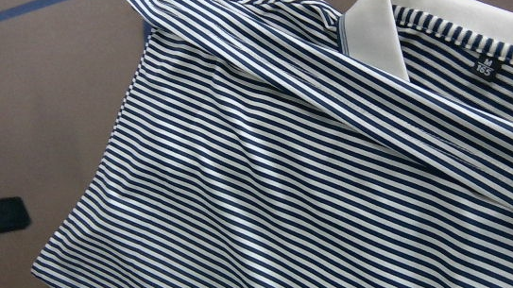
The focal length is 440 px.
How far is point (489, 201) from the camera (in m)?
0.265
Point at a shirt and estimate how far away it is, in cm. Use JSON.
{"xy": [336, 205], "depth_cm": 29.5}
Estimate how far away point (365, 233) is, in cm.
28.8
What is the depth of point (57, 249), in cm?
37.2
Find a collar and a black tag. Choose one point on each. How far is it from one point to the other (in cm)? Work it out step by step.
Collar: at (368, 28), depth ~ 29.7 cm
Black tag: at (486, 66), depth ~ 27.3 cm
Offset in the image plane ~ 7.6 cm
Depth offset = 29.7 - 27.3 = 2.4 cm
Straight-line distance = sqrt(offset in the image plane**2 + depth offset**2) = sqrt(7.6**2 + 2.4**2) = 8.0 cm
